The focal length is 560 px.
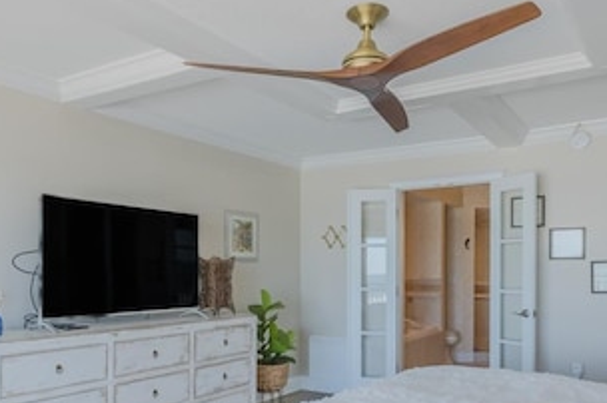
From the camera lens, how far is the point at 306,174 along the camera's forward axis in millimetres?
5956

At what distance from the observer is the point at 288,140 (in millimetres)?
5131

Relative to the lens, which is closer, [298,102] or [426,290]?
[298,102]

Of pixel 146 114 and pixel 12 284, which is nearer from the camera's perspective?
pixel 12 284

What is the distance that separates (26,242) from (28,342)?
2.80ft

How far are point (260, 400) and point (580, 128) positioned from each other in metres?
3.56

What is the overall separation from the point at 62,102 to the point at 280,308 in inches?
103

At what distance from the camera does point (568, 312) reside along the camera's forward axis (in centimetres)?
454

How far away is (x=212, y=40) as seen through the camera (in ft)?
9.27

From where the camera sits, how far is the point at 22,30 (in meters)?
2.89

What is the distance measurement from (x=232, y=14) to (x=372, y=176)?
10.4 feet

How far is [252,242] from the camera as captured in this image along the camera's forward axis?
207 inches

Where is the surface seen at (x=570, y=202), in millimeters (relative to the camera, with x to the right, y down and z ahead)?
(2149, 36, 4638)

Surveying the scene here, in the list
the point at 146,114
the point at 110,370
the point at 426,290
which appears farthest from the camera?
the point at 426,290

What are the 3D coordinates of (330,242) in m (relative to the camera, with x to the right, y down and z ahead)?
(0.27, 0.44, 5.74)

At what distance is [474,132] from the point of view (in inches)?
192

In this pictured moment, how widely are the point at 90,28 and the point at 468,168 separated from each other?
11.1ft

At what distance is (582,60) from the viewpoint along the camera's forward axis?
3146 mm

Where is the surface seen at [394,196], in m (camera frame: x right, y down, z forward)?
(0.85, -0.02, 5.36)

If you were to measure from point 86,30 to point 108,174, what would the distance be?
1.32 m

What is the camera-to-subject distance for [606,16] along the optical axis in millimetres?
2523

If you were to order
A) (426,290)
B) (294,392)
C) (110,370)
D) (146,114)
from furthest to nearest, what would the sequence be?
(426,290) → (294,392) → (146,114) → (110,370)

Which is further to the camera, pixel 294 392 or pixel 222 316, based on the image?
pixel 294 392
